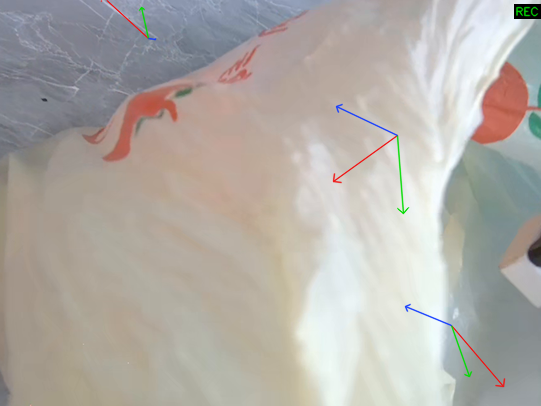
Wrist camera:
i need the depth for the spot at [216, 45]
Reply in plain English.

Measured from the camera, the spot at [216, 45] is 0.344 m away.

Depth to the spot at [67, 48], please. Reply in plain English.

The camera sees the spot at [67, 48] at a depth of 0.308 m.

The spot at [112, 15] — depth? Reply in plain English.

By my estimate, the spot at [112, 15] is 0.326 m from the camera.

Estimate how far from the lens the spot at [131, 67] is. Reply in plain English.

The scene depth at the spot at [131, 67] is 0.318 m.

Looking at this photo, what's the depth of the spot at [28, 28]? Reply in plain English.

In this image, the depth of the spot at [28, 28] is roughly 0.305 m.

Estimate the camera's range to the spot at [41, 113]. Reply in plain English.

The camera sees the spot at [41, 113] at a depth of 0.288 m.

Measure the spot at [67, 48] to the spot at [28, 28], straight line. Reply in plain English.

Taking depth into account, the spot at [67, 48] and the spot at [28, 28] are 0.027 m apart.

